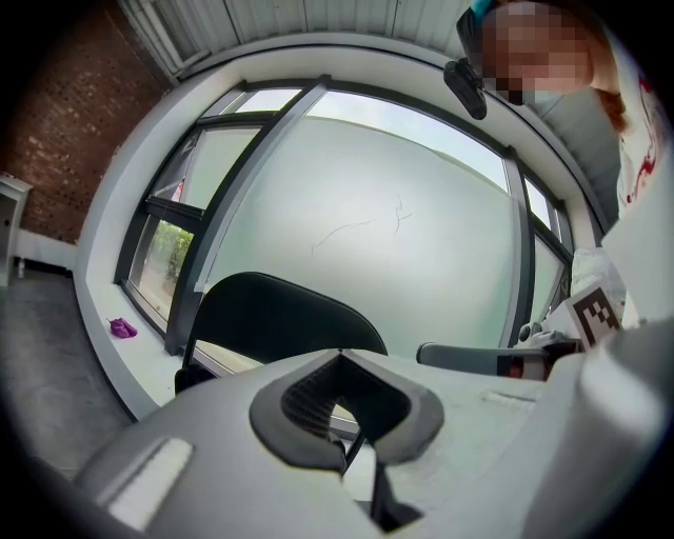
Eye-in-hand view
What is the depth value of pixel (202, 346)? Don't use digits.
six hundred thirty-nine millimetres
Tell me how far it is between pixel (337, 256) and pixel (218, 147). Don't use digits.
one thousand two hundred twenty-nine millimetres
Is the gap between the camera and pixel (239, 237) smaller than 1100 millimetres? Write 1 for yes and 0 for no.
1
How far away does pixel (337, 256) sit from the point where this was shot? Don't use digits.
six hundred sixty-nine millimetres
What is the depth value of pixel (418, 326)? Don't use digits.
six hundred twenty-nine millimetres
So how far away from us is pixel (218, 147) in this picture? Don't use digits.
eight hundred twenty-six millimetres
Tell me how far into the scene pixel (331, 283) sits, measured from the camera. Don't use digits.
six hundred fifty-five millimetres
